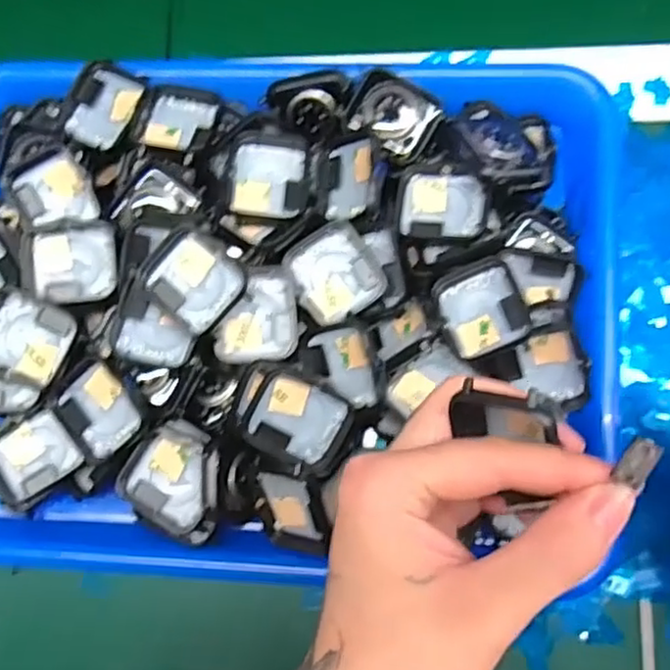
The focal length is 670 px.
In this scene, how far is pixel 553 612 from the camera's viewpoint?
312 millimetres

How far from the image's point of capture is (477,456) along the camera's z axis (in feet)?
0.681

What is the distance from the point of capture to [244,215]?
0.311m

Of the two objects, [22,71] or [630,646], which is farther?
[22,71]

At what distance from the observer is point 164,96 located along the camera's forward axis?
0.331 metres

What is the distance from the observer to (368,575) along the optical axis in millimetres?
203

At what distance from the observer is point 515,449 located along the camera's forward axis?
0.207m

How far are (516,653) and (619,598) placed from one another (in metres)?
0.055

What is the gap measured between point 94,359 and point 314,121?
0.515ft

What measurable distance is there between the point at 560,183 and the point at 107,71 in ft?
0.767

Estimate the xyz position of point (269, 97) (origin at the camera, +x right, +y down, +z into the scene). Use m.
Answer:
(-0.032, -0.117, 0.334)

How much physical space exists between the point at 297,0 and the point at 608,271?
257 mm

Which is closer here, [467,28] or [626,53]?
[626,53]

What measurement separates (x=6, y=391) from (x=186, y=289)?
0.323ft

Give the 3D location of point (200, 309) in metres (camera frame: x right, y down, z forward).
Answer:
(-0.059, -0.011, 0.296)

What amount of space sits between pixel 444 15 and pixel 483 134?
6.31 inches

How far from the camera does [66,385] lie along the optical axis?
0.302 meters

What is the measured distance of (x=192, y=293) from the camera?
299 millimetres

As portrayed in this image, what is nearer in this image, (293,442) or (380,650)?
(380,650)

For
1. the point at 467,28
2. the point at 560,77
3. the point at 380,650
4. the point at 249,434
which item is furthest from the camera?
the point at 467,28

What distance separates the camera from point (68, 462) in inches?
12.24

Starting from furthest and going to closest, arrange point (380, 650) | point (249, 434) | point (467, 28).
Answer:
point (467, 28)
point (249, 434)
point (380, 650)

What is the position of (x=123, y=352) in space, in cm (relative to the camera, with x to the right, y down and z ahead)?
(-9.3, 0.8, 29.5)
